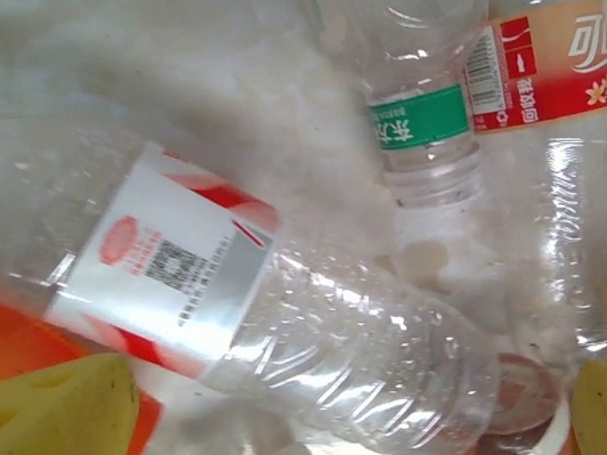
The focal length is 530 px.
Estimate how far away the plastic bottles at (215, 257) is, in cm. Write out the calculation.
True size ≈ 5.7 cm
Edges: (168, 368), (243, 193)
Size in the image = √((243 − 168)² + (368 − 193)²) = 190 px
Depth = focal length × true size ÷ size in the image = 530 × 5.7 ÷ 190 = 15.9 cm
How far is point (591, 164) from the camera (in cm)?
21.4
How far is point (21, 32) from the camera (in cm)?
18.4
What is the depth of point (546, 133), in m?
0.208
